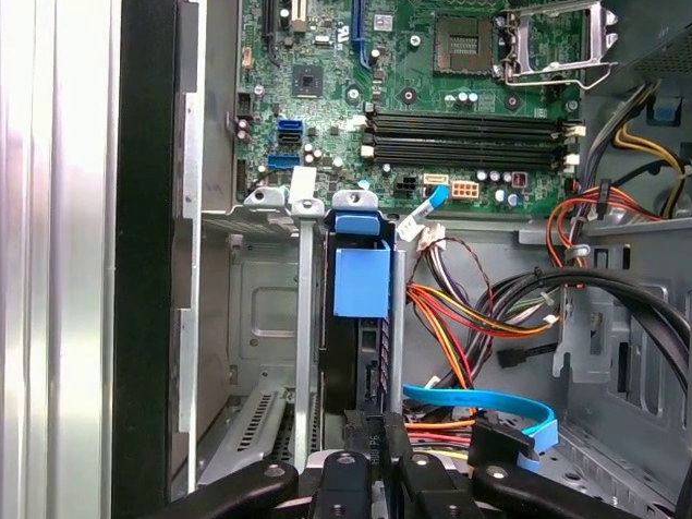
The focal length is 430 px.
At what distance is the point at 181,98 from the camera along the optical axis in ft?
0.502

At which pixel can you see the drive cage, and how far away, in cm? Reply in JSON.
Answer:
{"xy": [307, 324], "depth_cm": 16.9}

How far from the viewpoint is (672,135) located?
327 millimetres

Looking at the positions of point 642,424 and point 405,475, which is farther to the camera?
point 642,424

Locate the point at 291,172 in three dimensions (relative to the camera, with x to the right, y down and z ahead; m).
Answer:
(-0.038, -0.061, 0.306)

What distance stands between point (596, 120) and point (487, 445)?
0.300 m

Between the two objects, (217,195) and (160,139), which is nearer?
(160,139)

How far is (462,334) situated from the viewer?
313 millimetres

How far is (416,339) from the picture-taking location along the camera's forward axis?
324 millimetres

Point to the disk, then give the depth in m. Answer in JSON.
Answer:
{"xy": [366, 358], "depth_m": 0.171}

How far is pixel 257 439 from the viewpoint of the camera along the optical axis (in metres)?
0.223

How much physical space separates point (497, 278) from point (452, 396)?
140 millimetres

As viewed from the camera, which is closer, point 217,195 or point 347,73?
point 217,195

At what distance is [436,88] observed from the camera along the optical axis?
312mm

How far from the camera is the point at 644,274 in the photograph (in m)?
0.245

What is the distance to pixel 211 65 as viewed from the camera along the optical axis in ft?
0.835

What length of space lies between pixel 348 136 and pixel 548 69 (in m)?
0.148

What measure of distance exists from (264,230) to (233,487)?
0.193 m

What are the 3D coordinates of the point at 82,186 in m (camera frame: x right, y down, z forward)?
(-0.197, -0.054, 0.320)
